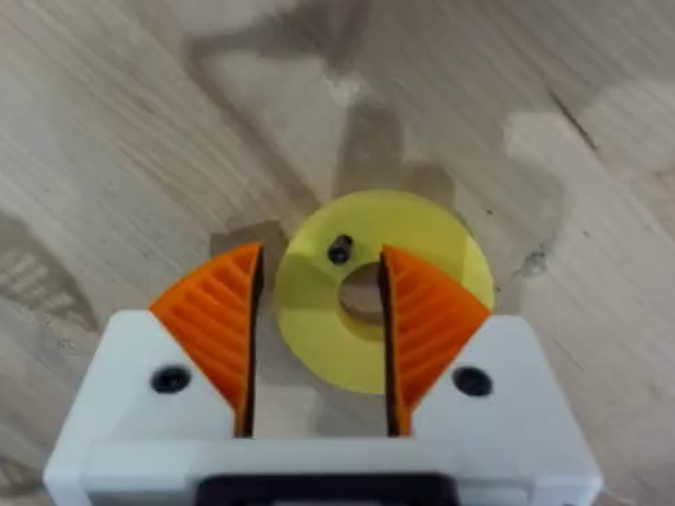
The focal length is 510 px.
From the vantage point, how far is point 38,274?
23.5 cm

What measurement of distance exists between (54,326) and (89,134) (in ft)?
0.32

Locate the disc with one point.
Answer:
(442, 260)

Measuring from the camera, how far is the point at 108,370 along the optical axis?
0.14 m

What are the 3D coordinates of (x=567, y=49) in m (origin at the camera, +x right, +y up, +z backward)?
(0.087, 0.077, -0.199)

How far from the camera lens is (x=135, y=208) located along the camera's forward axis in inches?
8.79

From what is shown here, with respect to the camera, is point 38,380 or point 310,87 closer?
point 310,87

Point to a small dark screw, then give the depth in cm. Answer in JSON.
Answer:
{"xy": [339, 250], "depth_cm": 20.3}

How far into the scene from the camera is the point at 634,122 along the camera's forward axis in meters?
0.21

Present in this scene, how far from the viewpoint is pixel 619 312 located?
0.768 feet

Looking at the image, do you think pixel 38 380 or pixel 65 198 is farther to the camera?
pixel 38 380

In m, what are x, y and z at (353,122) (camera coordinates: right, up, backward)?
(0.006, 0.053, -0.209)

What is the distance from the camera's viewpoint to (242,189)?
8.64 inches

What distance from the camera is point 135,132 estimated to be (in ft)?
0.70

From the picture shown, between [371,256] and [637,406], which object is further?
[637,406]

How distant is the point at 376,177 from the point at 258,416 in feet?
0.44

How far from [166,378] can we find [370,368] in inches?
4.28

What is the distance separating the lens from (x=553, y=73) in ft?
0.66

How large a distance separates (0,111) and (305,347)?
166 mm
